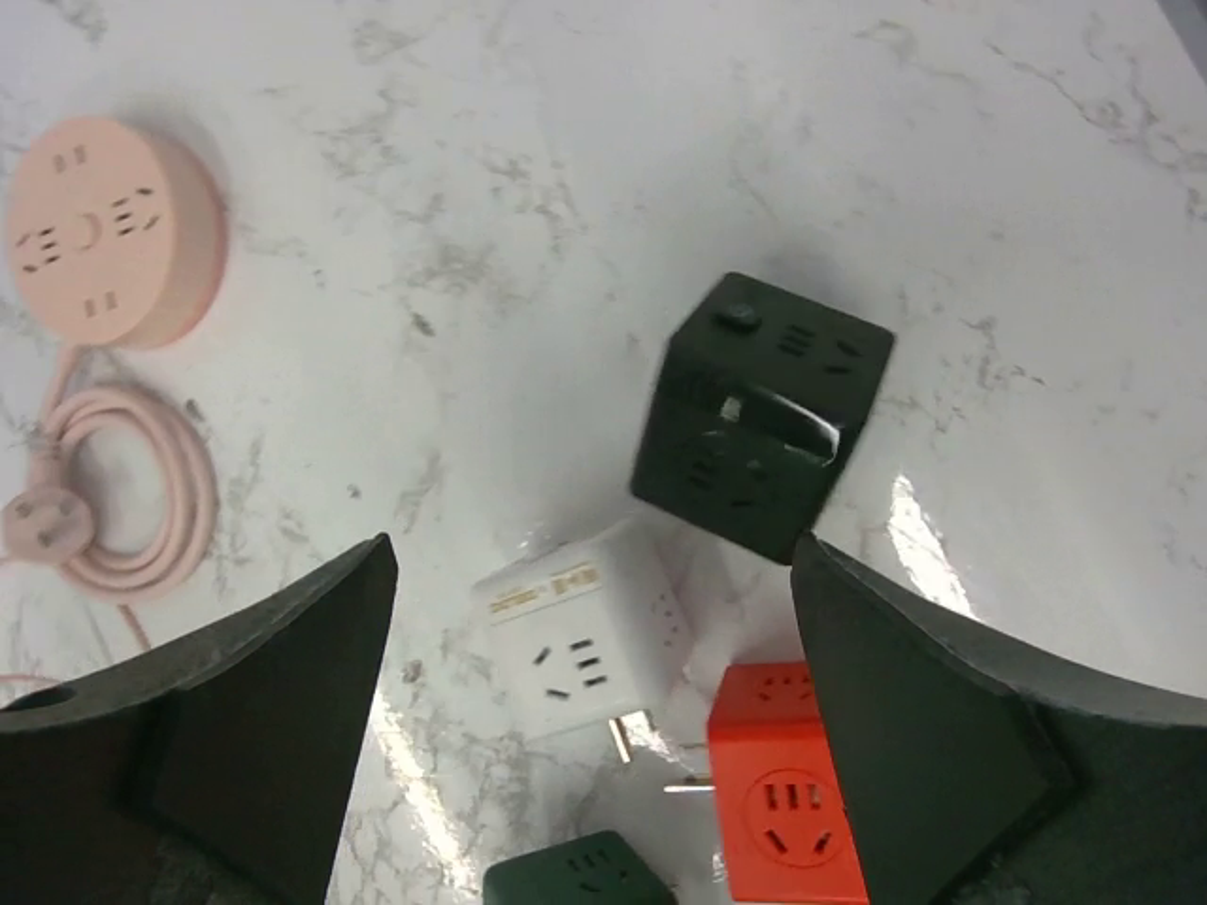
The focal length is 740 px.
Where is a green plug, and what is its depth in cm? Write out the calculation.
Position in the image: (596, 868)
Edge pixels: (491, 868), (649, 868)
Size in pixels = 649 - 491 = 158 px
Physical size ≈ 5.9 cm
Depth = focal length * physical size / size in pixels = 740 * 5.9 / 158 = 27.6 cm
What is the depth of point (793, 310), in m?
0.224
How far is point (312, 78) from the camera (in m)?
0.319
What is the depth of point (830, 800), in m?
0.217
